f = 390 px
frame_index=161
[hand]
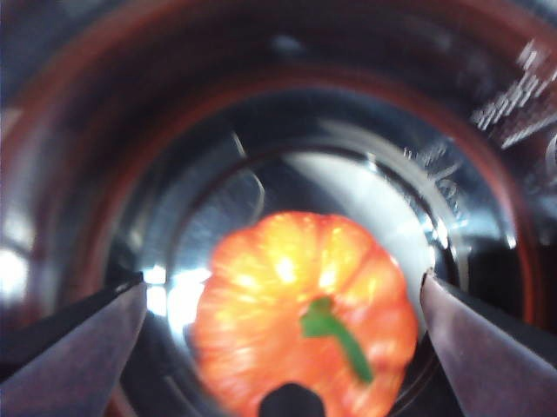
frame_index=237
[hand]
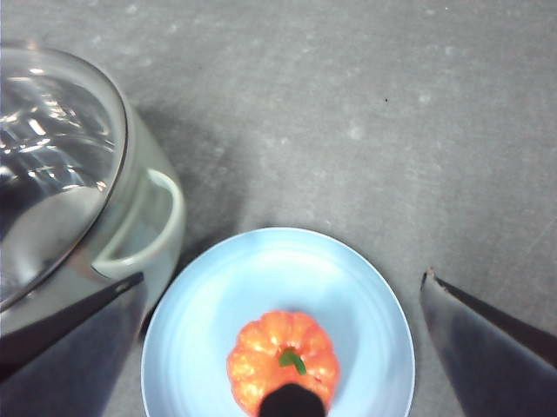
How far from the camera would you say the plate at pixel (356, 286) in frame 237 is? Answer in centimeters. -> 33.0 cm, roughly.
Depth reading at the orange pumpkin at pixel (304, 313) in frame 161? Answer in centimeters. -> Maybe 11.2 cm.
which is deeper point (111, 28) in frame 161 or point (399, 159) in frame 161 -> That's point (399, 159) in frame 161.
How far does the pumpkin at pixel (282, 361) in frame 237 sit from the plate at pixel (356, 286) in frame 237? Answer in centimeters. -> Approximately 10.2 cm.
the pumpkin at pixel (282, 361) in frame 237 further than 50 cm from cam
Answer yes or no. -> No.
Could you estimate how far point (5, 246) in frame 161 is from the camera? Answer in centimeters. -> Estimated at 12.1 cm.
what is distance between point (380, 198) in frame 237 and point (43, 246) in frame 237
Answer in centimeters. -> roughly 31.8 cm
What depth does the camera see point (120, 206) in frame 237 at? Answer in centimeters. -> It's 23.9 cm away.
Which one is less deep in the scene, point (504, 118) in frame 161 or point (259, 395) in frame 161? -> Closer: point (259, 395) in frame 161
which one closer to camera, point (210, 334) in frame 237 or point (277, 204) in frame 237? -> Point (210, 334) in frame 237 sits closer.
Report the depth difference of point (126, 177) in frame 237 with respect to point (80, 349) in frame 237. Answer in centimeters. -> The gap is 15.3 cm.
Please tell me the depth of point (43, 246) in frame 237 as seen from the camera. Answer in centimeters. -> It's 36.3 cm away.
